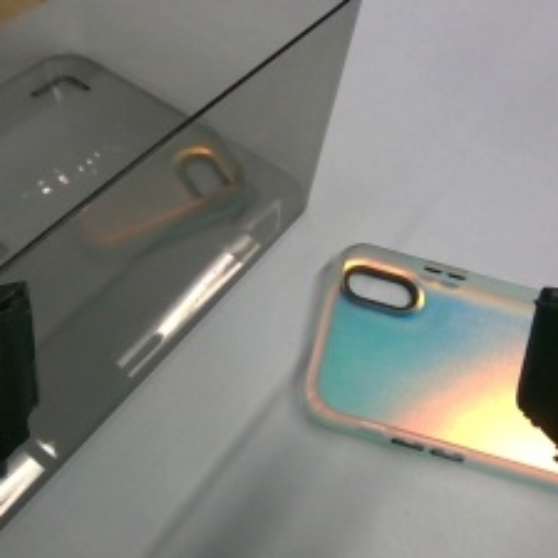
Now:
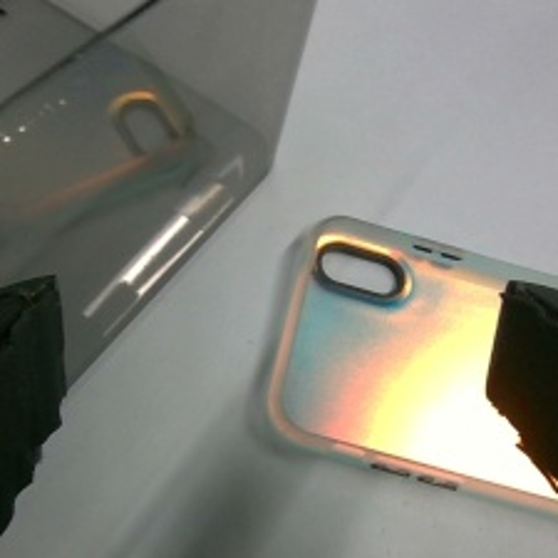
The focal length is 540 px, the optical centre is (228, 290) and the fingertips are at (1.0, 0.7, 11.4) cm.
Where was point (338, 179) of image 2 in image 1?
[361, 215]
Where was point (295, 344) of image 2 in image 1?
[328, 346]
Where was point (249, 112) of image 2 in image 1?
[288, 164]
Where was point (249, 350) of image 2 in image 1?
[289, 351]
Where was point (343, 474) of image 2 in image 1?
[369, 448]
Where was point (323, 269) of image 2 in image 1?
[350, 287]
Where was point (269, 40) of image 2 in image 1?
[302, 110]
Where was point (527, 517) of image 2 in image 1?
[523, 485]
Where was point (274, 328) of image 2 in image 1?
[309, 333]
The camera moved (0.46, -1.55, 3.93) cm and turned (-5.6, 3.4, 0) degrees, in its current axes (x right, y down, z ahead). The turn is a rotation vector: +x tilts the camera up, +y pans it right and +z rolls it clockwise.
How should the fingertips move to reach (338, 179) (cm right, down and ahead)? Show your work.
Match in image 1: (361, 215)
Lens distortion: small
Without the rotation = (361, 215) rotated by (5.6, -3.4, 0) degrees = (330, 162)
Parallax in y = 162 − 179 = -17 px
Pixels from centre = 162 − 290 = -128 px
Depth = (focal length × move down − pixels from centre × move ahead) ÷ parallax = (540 × (-1.55) − (-128) × 3.93) ÷ (-17) = (-837 − (-503.04)) ÷ (-17) = -333.96 ÷ (-17) = 19.6 cm
Right of the camera = (x − centre x) × depth ÷ focal length = (338 − 228) × 19.6 ÷ 540 = 4.0 cm
Down from the camera = (y − centre y) × depth ÷ focal length = (179 − 290) × 19.6 ÷ 540 = -4.0 cm
From the fingertips = (right, down, depth) − fingertips = (4.0, -4.0, 19.6) − (1.0, 0.7, 11.4) = (3.0, -4.7, 8.2) cm
Between the fingers? no
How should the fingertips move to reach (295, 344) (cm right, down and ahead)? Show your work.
Match in image 1: (328, 346)
Lens distortion: small
Without the rotation = (328, 346) rotated by (5.6, -3.4, 0) degrees = (295, 293)
Parallax in y = 293 − 344 = -51 px
Pixels from centre = 293 − 290 = 3 px
Depth = (focal length × move down − pixels from centre × move ahead) ÷ parallax = (540 × (-1.55) − 3 × 3.93) ÷ (-51) = (-837 − 11.79) ÷ (-51) = -848.79 ÷ (-51) = 16.6 cm
Right of the camera = (x − centre x) × depth ÷ focal length = (295 − 228) × 16.6 ÷ 540 = 2.1 cm
Down from the camera = (y − centre y) × depth ÷ focal length = (344 − 290) × 16.6 ÷ 540 = 1.7 cm
From the fingertips = (right, down, depth) − fingertips = (2.1, 1.7, 16.6) − (1.0, 0.7, 11.4) = (1.1, 1.0, 5.2) cm
Between the fingers? no
